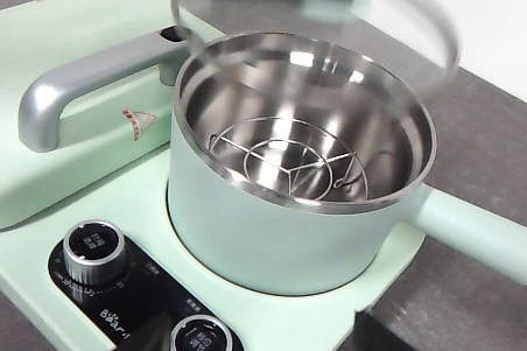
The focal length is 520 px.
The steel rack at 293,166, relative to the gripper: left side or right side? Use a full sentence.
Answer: Compared with the jaws, the steel rack at 293,166 is off to the right.
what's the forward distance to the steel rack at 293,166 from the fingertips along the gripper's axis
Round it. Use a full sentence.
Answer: The fingertips would draw even with the steel rack at 293,166 after a forward move of 24 centimeters.
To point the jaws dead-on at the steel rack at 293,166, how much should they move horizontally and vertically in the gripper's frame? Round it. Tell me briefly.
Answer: Move 2 centimeters to the right and 3 centimeters down.
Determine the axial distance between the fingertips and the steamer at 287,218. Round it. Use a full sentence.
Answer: In the pointing direction, the distance still to close between the jaws and the steamer at 287,218 is 14 centimeters.
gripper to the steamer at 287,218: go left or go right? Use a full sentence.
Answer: From the hand's current position, the steamer at 287,218 is to the right.
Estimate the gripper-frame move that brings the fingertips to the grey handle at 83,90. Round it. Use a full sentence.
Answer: The gripper should go 10 centimeters to the left, 2 centimeters up and 21 centimeters forward.
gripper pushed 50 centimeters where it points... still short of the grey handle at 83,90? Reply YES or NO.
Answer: NO
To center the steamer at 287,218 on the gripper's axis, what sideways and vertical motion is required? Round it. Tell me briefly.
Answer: Move 1 centimeter to the right and 3 centimeters down.
